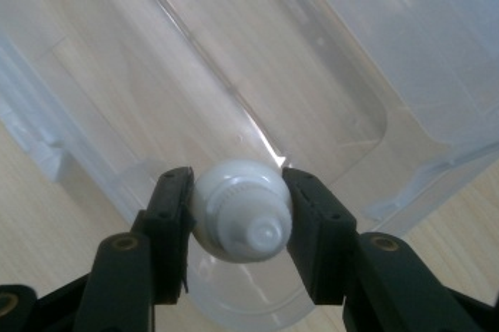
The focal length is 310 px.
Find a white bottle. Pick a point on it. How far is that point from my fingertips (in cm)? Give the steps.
Where the fingertips would meet: at (230, 188), depth ≈ 11.2 cm
White bottle: at (241, 195), depth ≈ 7.9 cm
Forward = object depth − fingertip depth = 7.9 − 11.2 = -3.3 cm
Right of the fingertips ≈ 0.0 cm
Down from the fingertips ≈ 0.0 cm
Straight-line distance = √(forward² + right² + down²) = √((-3.3)² + 0.0² + 0.0²) = 3.3 cm
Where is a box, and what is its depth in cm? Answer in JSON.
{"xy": [350, 90], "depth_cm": 24.2}
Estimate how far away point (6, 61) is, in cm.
13.5
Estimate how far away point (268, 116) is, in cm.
24.0
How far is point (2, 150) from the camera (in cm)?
23.2
